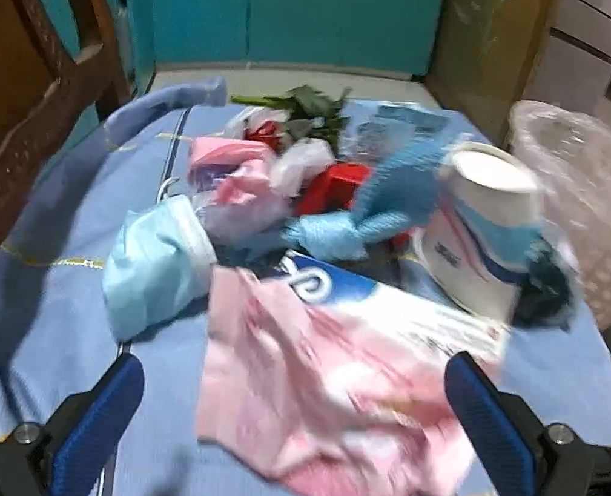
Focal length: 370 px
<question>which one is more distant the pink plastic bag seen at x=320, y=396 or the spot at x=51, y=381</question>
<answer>the spot at x=51, y=381</answer>
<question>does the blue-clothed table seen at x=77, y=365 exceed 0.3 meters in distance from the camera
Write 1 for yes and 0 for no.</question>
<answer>0</answer>
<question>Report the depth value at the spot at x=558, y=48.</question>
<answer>1.273 meters</answer>
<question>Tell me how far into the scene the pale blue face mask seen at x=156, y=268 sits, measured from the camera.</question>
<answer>0.184 meters</answer>
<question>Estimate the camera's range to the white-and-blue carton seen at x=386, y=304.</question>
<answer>0.192 meters</answer>
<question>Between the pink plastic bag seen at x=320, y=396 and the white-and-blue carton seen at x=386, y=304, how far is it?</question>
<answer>0.075 meters</answer>
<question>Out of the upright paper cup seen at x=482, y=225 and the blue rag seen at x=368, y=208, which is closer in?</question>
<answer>the upright paper cup</answer>
